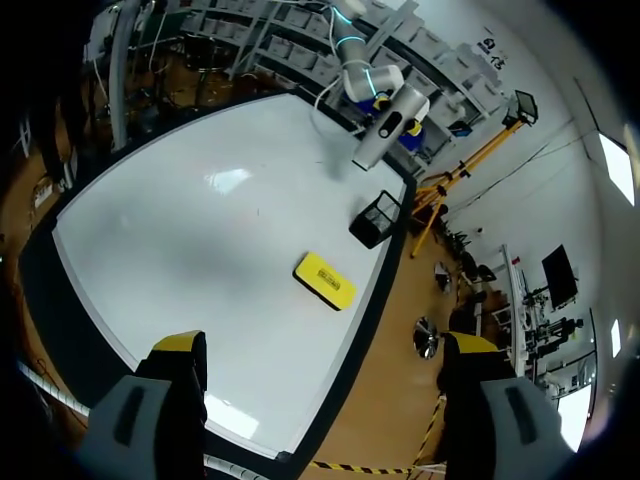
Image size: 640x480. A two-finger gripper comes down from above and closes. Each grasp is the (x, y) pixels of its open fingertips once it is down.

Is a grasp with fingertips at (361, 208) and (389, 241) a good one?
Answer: No

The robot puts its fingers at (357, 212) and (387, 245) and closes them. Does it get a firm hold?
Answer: No

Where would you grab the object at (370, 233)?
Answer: [[367, 202], [395, 232]]

